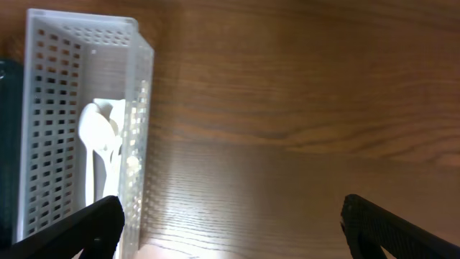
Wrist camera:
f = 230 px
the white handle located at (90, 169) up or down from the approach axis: Down.
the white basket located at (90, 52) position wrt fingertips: Left by 207 mm, then up by 30 mm, then forward by 287 mm.
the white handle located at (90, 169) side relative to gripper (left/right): Left.
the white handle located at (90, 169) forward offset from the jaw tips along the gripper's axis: 219 mm.
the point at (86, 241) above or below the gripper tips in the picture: Below.
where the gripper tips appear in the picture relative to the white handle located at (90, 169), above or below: Below.
